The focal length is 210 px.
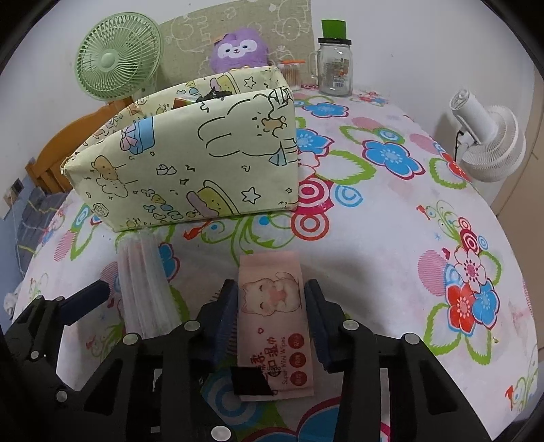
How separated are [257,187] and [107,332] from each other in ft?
0.552

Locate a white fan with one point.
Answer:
(486, 136)

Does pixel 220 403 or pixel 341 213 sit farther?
pixel 341 213

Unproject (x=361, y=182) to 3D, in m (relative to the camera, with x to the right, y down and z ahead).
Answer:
(0.087, -0.048, 0.183)

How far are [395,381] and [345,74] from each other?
0.487m

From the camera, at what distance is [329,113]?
0.300m

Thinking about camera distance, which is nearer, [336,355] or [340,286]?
[336,355]

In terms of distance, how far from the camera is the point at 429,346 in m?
0.088

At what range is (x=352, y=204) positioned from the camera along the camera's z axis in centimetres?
16.7

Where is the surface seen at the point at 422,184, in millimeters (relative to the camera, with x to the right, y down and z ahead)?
(162, -52, 176)

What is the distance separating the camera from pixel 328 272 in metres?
0.133

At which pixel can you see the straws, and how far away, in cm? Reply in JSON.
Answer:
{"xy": [145, 286], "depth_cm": 13.2}

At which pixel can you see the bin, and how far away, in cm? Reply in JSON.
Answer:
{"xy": [190, 160], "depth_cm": 12.1}

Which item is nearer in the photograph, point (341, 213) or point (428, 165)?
point (341, 213)

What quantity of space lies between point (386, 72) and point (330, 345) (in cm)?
67.3

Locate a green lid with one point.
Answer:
[334,29]

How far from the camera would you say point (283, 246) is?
15.0 centimetres

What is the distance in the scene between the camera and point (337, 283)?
0.417 ft

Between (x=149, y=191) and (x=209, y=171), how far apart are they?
52mm

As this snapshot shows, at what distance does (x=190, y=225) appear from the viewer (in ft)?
0.570

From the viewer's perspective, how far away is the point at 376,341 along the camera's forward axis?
6.5 cm
